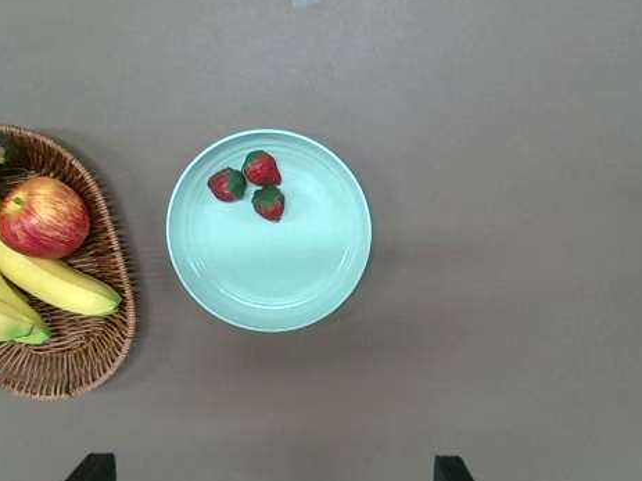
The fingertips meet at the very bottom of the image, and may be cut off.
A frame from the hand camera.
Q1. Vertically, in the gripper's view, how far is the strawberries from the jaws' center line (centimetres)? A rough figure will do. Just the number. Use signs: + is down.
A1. -12

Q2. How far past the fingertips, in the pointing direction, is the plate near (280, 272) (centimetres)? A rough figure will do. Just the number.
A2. 38

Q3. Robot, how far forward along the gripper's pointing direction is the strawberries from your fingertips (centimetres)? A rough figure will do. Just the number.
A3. 35

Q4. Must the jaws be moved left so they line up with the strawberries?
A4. Yep.

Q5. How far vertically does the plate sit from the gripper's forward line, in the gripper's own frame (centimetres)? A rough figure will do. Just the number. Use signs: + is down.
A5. -2

